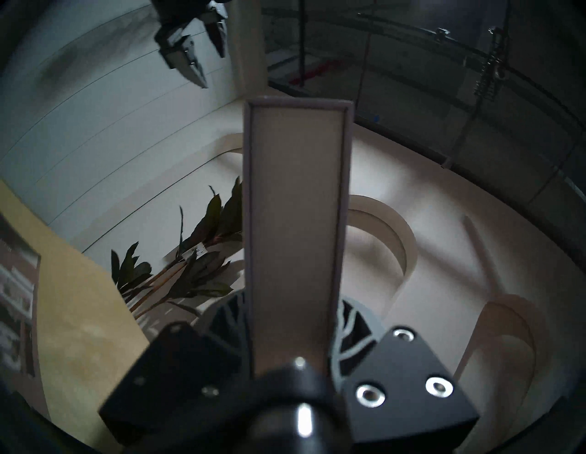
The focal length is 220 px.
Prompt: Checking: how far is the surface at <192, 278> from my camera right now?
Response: around 122.6 centimetres

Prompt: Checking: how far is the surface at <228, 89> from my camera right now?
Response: around 233.0 centimetres

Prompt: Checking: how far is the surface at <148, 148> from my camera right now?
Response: around 205.9 centimetres

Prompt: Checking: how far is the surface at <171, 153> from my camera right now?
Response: around 203.5 centimetres

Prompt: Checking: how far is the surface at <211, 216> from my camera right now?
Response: around 126.4 centimetres

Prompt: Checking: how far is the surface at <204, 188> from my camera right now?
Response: around 203.4 centimetres

